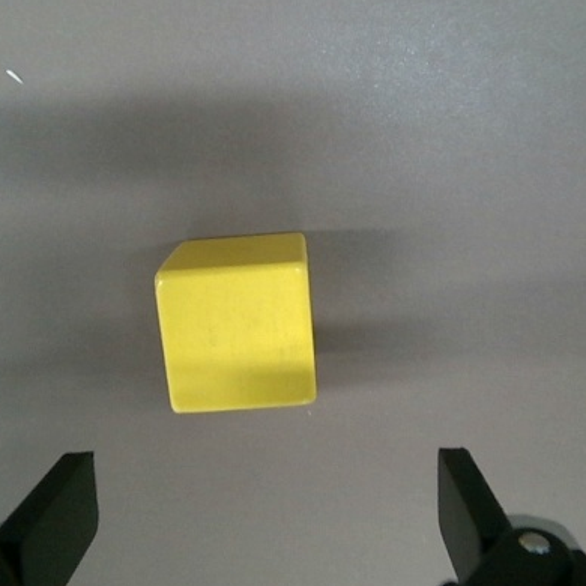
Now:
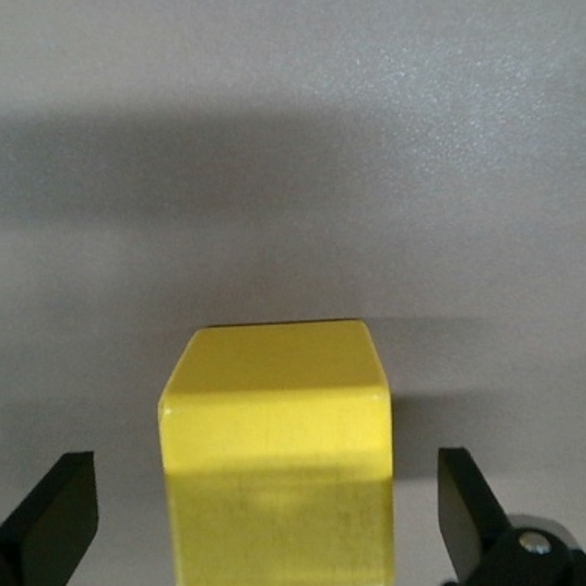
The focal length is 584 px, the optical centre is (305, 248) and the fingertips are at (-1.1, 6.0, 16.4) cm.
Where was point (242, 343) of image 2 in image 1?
[213, 246]
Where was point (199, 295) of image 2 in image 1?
[183, 216]
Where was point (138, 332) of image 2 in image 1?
[139, 244]
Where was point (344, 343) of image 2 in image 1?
[284, 243]
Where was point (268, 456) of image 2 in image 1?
[227, 309]
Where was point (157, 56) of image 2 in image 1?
[147, 43]
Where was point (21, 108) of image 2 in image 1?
[49, 84]
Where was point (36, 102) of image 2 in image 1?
[60, 79]
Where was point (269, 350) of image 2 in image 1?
[232, 249]
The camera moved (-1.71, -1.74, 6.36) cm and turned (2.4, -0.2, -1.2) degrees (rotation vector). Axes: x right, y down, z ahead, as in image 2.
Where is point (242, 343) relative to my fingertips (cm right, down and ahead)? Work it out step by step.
In image 1: (213, 246)
Lens distortion: small
With the camera's turn undone = (213, 246) rotated by (-2.4, 0.2, 1.2) degrees = (215, 269)
Shift in y = 269 − 343 = -74 px
Pixels from centre = 269 − 248 = 21 px
Depth = (focal length × move down − pixels from centre × move ahead) / shift = (584 × (-1.74) − 21 × 6.36) / (-74) = (-1016.16 − 133.56) / (-74) = -1149.72 / (-74) = 15.5 cm
Right of the camera = (x − centre x) × depth / focal length = (242 − 305) × 15.5 / 584 = -1.7 cm
Down from the camera = (y − centre y) × depth / focal length = (343 − 248) × 15.5 / 584 = 2.5 cm
From the fingertips = (right, down, depth) − fingertips = (-1.7, 2.5, 15.5) − (-1.1, 6.0, 16.4) = (-0.6, -3.5, -0.9) cm
Between the fingers? no
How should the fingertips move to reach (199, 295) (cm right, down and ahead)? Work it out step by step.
In image 1: (183, 216)
Lens distortion: small
With the camera's turn undone = (183, 216) rotated by (-2.4, 0.2, 1.2) degrees = (186, 238)
Shift in y = 238 − 295 = -57 px
Pixels from centre = 238 − 248 = -10 px
Depth = (focal length × move down − pixels from centre × move ahead) / shift = (584 × (-1.74) − (-10) × 6.36) / (-57) = (-1016.16 − (-63.6)) / (-57) = -952.56 / (-57) = 16.7 cm
Right of the camera = (x − centre x) × depth / focal length = (199 − 305) × 16.7 / 584 = -3.0 cm
Down from the camera = (y − centre y) × depth / focal length = (295 − 248) × 16.7 / 584 = 1.3 cm
From the fingertips = (right, down, depth) − fingertips = (-3.0, 1.3, 16.7) − (-1.1, 6.0, 16.4) = (-1.9, -4.7, 0.3) cm
Between the fingers? no
